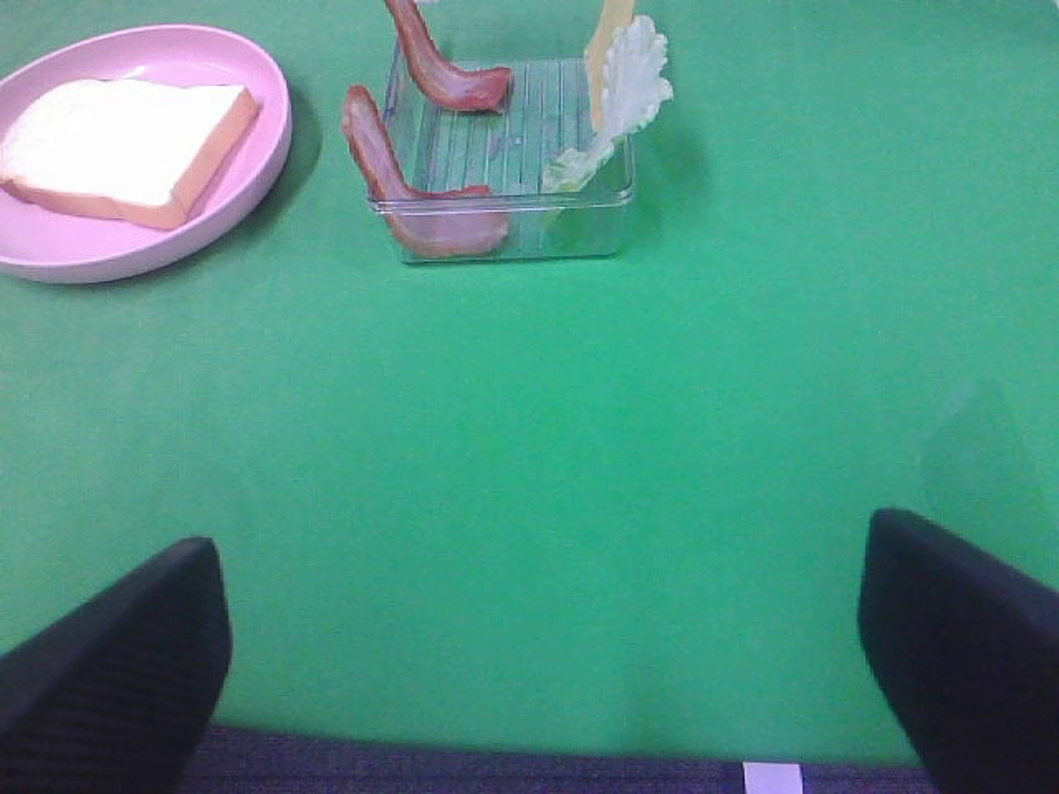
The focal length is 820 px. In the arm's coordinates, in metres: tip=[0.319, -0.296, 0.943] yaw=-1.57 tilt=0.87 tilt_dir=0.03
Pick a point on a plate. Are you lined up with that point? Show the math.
Plate: pixel (45, 247)
Going straight down, the gripper lands at: (537, 731)
Gap right in the image ≈ -0.268 m
Gap up in the image ≈ 0.253 m
Image right, in the arm's axes = (cos(yaw), sin(yaw)) = (cos(-1.57), sin(-1.57)) = (0.001, -1.000)
Image up, in the arm's axes = (-sin(yaw), cos(yaw)) = (1.000, 0.001)
Move = gap right × image right + gap up × image up = -0.268 × (0.001, -1.000) + 0.253 × (1.000, 0.001) = (0.253, 0.268) m
Target = tip + move = (0.319, -0.296) + (0.253, 0.268) = (0.572, -0.028) m
Length of the move = √(0.253² + 0.268²) = 0.369 m
Lined up (within 0.02 m)? 0.369 ≥ 0.02, so no
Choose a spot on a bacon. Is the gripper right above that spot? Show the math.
Bacon: pixel (457, 90)
Going straight down, the gripper lands at: (537, 731)
Gap right in the image ≈ -0.044 m
Gap up in the image ≈ 0.365 m
Image right, in the arm's axes = (cos(yaw), sin(yaw)) = (cos(-1.57), sin(-1.57)) = (0.001, -1.000)
Image up, in the arm's axes = (-sin(yaw), cos(yaw)) = (1.000, 0.001)
Move = gap right × image right + gap up × image up = -0.044 × (0.001, -1.000) + 0.365 × (1.000, 0.001) = (0.365, 0.044) m
Target = tip + move = (0.319, -0.296) + (0.365, 0.044) = (0.684, -0.252) m
Length of the move = √(0.365² + 0.044²) = 0.368 m
Lined up (within 0.02 m)? 0.368 ≥ 0.02, so no
